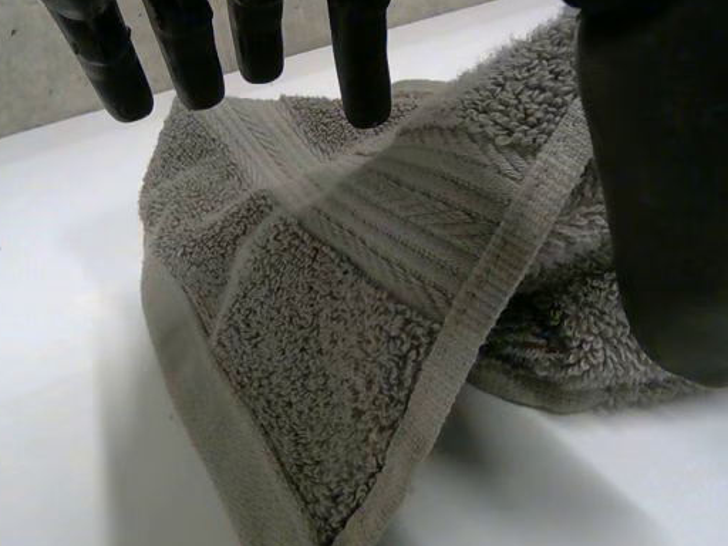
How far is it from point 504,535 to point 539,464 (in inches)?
0.84

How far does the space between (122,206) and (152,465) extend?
219mm

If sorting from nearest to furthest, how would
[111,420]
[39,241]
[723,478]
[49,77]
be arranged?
[723,478]
[111,420]
[39,241]
[49,77]

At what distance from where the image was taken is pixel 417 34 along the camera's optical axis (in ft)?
2.27

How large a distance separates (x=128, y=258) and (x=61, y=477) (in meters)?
0.14

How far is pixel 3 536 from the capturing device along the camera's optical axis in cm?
14.4

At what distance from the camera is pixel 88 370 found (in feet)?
0.65

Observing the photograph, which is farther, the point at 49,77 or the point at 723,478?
the point at 49,77

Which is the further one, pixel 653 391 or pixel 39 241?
pixel 39 241

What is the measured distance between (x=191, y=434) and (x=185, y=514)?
26mm

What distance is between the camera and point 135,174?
15.25 inches

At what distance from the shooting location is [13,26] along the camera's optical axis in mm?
583

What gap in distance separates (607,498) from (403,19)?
2.515ft

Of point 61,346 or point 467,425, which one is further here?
point 61,346

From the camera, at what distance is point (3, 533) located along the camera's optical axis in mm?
144

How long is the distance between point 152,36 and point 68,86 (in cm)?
11.1

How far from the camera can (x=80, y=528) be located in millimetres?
142

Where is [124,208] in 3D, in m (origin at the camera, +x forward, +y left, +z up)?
(0.332, 0.143, 0.039)

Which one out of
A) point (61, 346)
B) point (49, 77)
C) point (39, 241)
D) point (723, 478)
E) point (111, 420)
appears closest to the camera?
point (723, 478)

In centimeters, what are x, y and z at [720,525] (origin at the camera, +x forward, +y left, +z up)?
(11.8, -7.5, -5.4)

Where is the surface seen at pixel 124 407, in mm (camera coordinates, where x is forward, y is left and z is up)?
(179, 76, -43)

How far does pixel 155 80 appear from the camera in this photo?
0.66 m

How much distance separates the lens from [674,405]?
14.4cm
